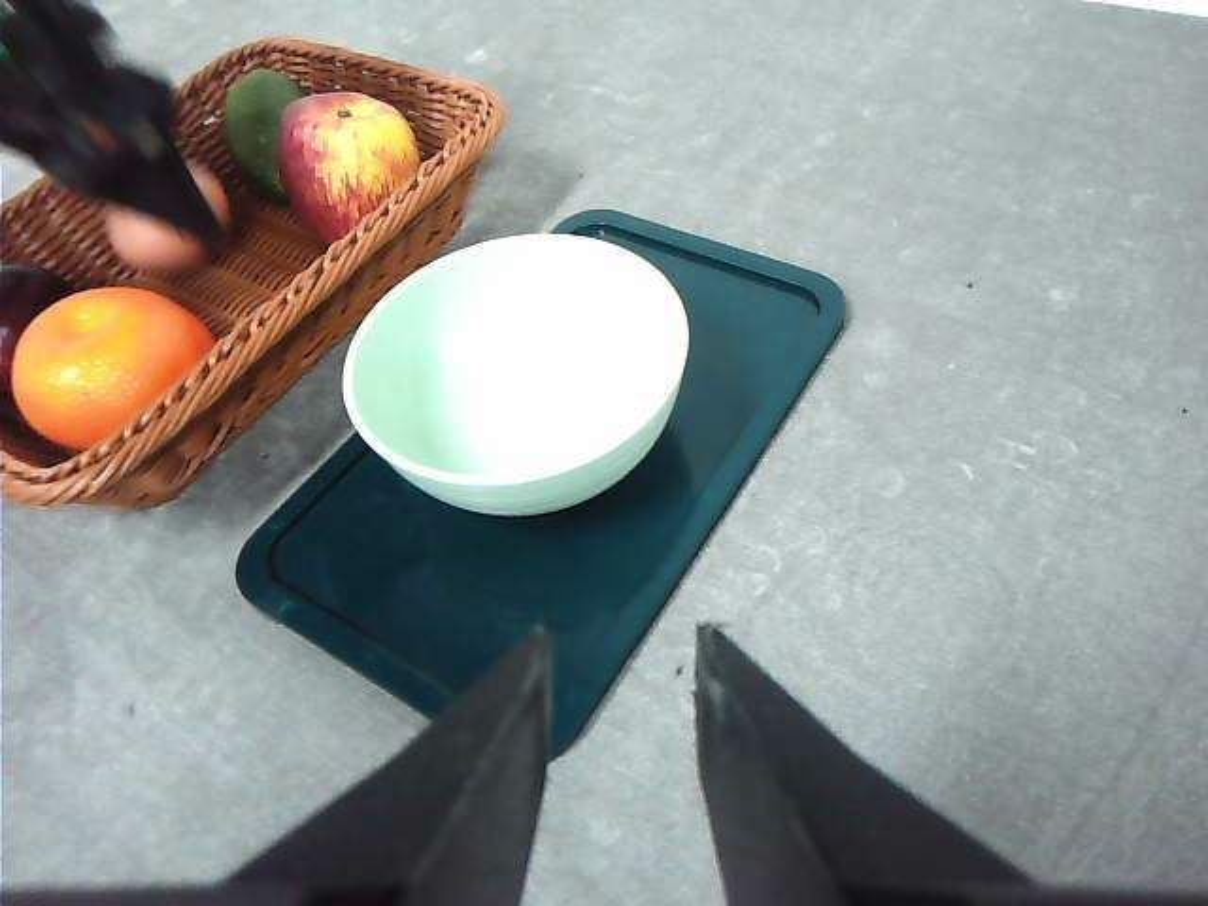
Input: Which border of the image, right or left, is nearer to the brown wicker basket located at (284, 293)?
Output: left
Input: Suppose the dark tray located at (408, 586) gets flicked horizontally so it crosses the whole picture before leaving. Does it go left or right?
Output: right
